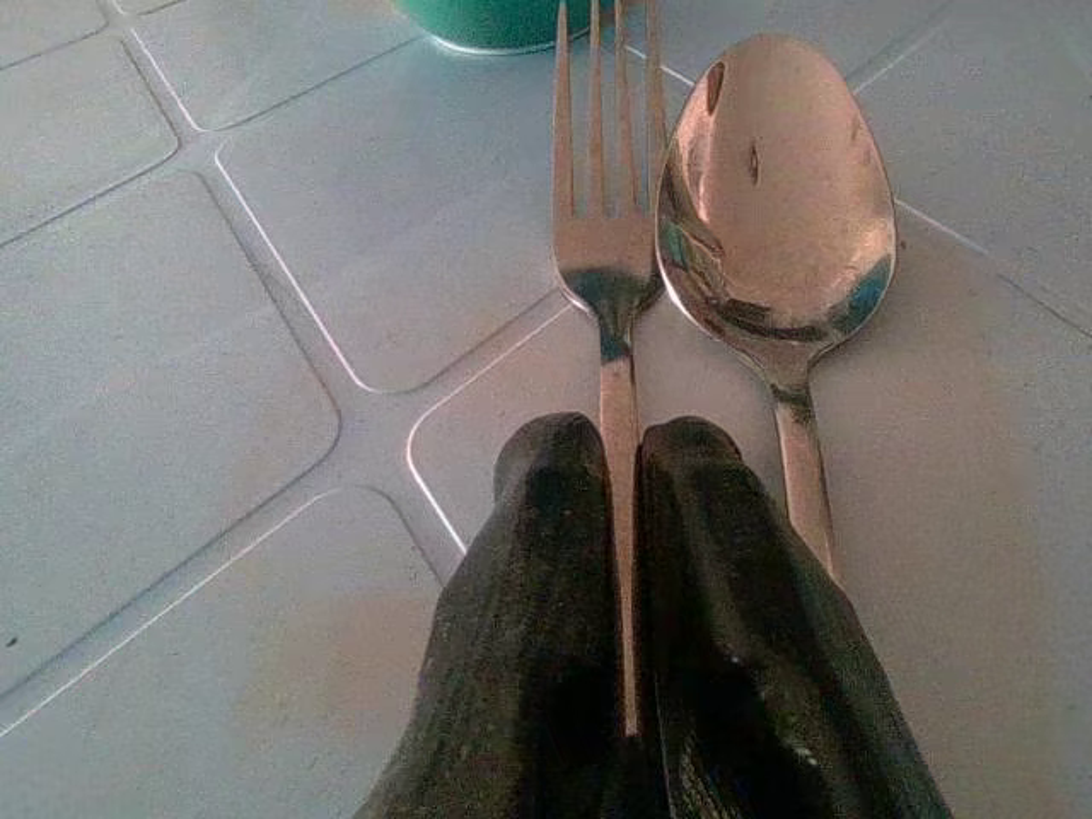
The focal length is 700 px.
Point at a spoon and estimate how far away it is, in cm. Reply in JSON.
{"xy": [775, 209], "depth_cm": 11.7}
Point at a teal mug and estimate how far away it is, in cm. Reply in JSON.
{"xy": [536, 26], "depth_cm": 17.4}
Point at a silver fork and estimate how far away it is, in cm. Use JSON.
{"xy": [604, 256], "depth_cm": 12.9}
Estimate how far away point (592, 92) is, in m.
0.160
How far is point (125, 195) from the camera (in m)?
0.154
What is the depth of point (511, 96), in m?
0.164
